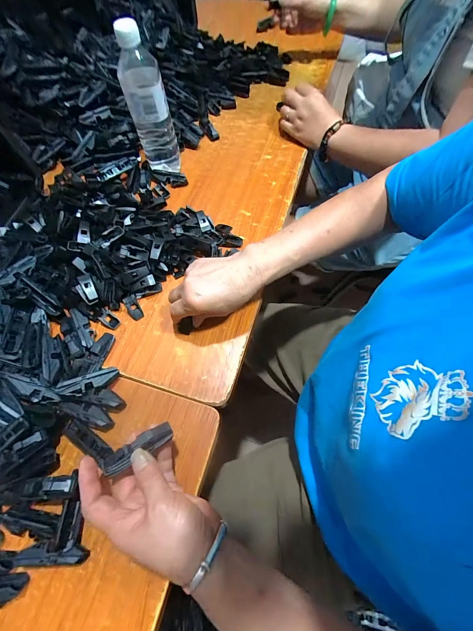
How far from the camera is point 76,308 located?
16.31 inches

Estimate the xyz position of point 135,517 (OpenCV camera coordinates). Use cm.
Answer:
(-9.1, 18.3, 24.6)

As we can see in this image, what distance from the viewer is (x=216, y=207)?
1.641ft

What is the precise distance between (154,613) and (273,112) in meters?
0.873

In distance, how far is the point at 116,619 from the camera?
0.278 meters

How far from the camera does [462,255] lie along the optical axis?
20.2cm

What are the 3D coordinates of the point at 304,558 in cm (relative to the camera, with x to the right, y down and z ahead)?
(8.9, 31.6, 35.4)

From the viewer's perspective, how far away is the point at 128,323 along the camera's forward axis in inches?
16.27

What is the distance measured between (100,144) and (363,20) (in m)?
0.737

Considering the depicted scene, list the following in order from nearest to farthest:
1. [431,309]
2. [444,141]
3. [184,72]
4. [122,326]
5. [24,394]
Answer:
[431,309], [444,141], [24,394], [122,326], [184,72]

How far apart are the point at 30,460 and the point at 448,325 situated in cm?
45.0

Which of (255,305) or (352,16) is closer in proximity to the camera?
(255,305)

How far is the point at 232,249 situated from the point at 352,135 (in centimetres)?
31.3

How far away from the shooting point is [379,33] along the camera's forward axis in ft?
2.481

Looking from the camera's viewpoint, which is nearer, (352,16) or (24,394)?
(24,394)

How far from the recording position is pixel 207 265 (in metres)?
0.339

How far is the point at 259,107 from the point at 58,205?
0.500 m

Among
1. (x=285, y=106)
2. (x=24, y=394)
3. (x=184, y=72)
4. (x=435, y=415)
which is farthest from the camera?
(x=184, y=72)

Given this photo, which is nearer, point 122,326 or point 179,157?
point 122,326

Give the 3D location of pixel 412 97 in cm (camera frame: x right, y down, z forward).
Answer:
(30.3, -37.5, 46.7)

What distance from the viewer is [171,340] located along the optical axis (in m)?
0.398

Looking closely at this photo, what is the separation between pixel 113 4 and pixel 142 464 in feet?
3.603

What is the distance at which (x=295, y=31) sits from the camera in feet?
2.253
